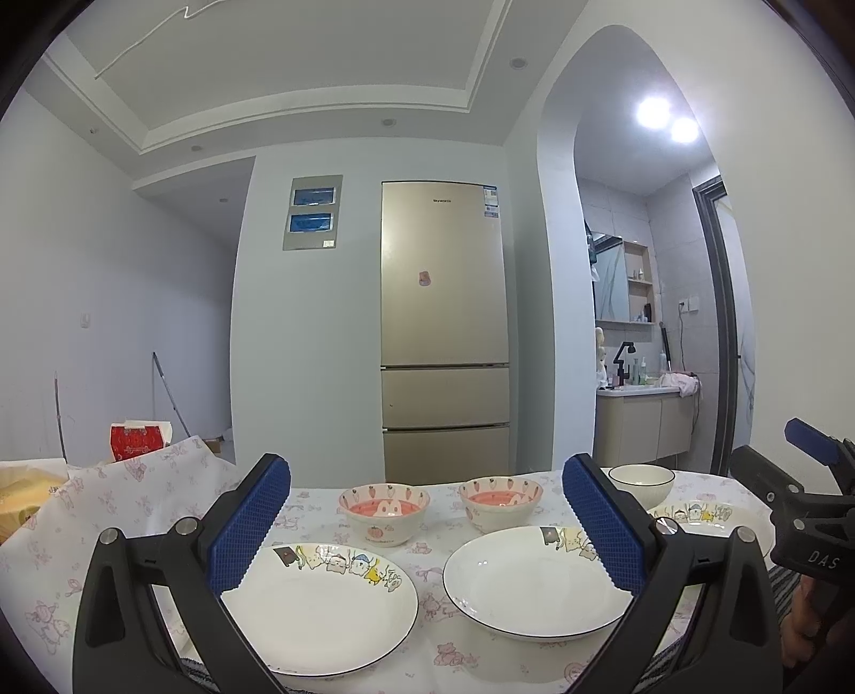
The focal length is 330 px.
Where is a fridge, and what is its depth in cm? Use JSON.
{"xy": [443, 314], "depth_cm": 129.9}
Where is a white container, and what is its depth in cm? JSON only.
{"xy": [648, 488], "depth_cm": 35.8}
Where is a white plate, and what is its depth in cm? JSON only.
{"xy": [533, 584], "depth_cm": 27.4}
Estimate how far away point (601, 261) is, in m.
1.960
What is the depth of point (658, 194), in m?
1.833
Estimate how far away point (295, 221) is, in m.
1.734
